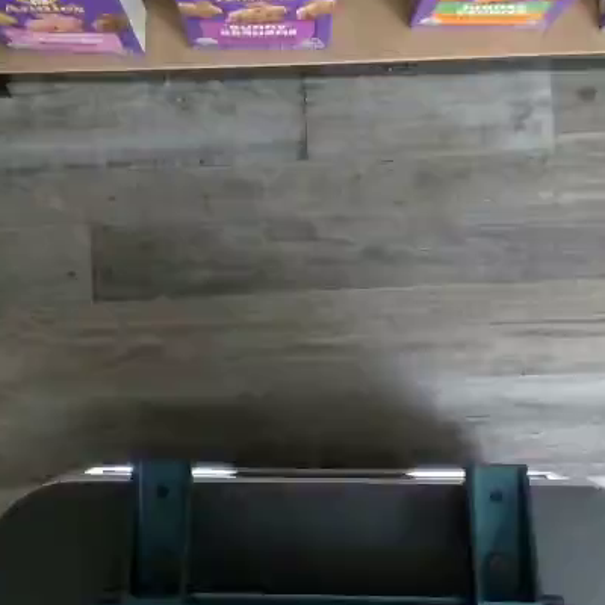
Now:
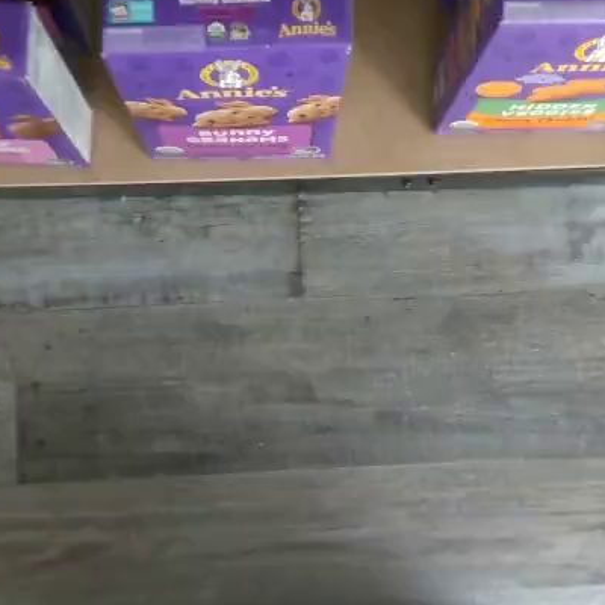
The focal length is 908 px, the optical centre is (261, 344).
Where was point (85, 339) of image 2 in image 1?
[141, 193]
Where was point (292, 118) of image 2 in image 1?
[300, 16]
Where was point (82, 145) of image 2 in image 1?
[140, 38]
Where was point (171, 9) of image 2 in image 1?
out of view
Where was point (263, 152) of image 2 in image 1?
[278, 42]
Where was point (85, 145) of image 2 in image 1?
[142, 39]
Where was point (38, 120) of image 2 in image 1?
[115, 18]
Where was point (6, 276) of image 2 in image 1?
[79, 144]
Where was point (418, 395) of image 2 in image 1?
[395, 235]
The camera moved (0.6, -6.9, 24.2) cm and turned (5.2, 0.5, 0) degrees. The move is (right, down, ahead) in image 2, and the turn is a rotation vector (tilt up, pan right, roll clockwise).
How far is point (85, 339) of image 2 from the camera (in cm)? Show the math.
Match in image 1: (141, 193)
Lens distortion: small
With the camera's turn undone = (141, 193) rotated by (-5.2, -0.5, 0) degrees = (134, 277)
Disparity in y = 277 - 339 = -62 px
Pixels from centre = 277 - 344 = -67 px
Depth = (focal length × move down - pixels from centre × move ahead) / disparity = (908 × (-6.9) - (-67) × 24.2) / (-62) = (-6265.2 - (-1621.4)) / (-62) = -4643.8 / (-62) = 74.9 cm
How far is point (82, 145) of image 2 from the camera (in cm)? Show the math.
Match in image 1: (140, 38)
Lens distortion: small
With the camera's turn undone = (140, 38) rotated by (-5.2, -0.5, 0) degrees = (135, 127)
Disparity in x = 135 - 82 = 53 px
Pixels from centre = 135 - 261 = -126 px
Depth = (focal length × move right - pixels from centre × move ahead) / disparity = (908 × 0.6 - (-126) × 24.2) / 53 = (544.8 - (-3049.2)) / 53 = 3594 / 53 = 67.8 cm
